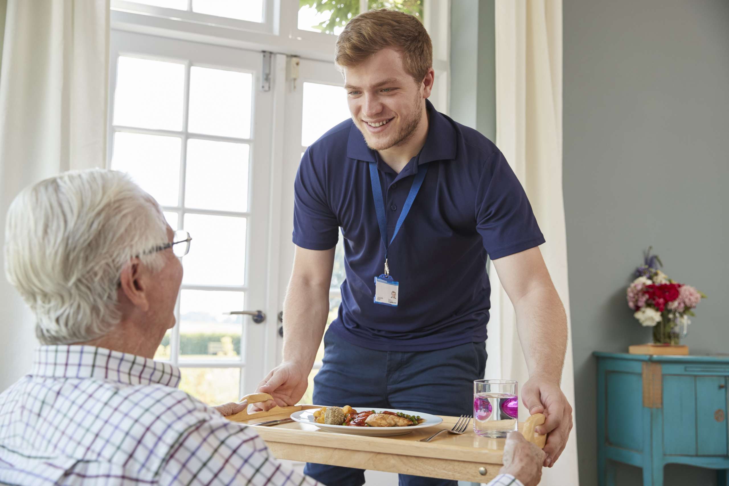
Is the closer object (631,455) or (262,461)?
(262,461)

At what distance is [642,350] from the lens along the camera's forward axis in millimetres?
3141

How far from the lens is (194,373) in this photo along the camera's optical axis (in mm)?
2846

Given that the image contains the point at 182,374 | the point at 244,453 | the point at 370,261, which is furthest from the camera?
the point at 182,374

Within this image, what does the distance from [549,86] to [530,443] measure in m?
2.41

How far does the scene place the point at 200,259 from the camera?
290cm

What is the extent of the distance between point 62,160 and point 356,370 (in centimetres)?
139

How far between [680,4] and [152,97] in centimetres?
299

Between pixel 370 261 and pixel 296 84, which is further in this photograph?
pixel 296 84

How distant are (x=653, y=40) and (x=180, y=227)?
2.78m

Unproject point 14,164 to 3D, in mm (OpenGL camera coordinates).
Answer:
(-1238, 276, -2309)

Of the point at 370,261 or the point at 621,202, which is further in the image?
the point at 621,202

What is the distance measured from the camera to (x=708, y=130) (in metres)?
3.74

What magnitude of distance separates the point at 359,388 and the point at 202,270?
1372mm

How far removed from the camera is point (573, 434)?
297 centimetres

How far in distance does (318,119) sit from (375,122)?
1480mm

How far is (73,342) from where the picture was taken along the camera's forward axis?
2.90 feet

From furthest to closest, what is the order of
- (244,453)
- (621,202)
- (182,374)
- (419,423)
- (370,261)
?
(621,202) > (182,374) > (370,261) > (419,423) > (244,453)

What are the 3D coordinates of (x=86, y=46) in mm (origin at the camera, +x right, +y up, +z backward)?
(-1046, 737, -2451)

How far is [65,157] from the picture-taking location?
2385 millimetres

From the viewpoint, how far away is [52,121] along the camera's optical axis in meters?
2.35

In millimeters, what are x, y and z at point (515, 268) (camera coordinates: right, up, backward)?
(382, -64, -1647)

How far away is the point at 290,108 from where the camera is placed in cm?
308
